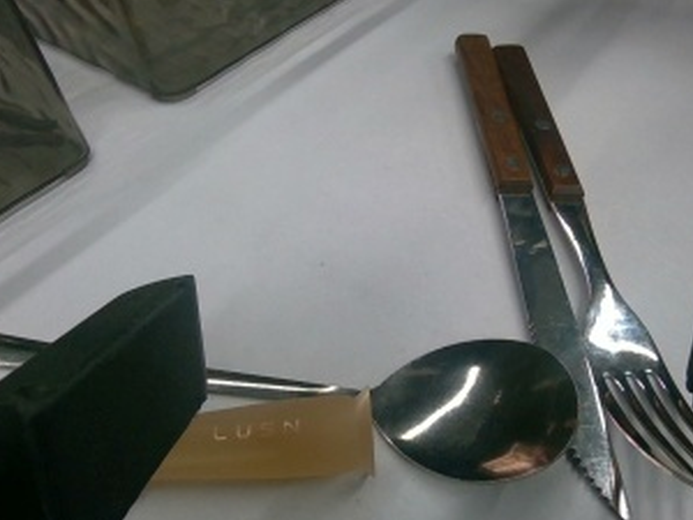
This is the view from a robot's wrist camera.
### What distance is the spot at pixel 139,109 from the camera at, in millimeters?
Roughly 213 millimeters from the viewpoint.

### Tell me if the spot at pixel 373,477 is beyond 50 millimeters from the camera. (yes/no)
yes

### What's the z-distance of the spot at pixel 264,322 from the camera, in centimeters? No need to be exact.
Somewhere near 15 centimeters.

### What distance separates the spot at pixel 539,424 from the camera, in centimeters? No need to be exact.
Around 11 centimeters.

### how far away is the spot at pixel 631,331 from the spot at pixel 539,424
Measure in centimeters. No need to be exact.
5 centimeters or so.

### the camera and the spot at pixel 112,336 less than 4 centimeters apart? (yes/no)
no

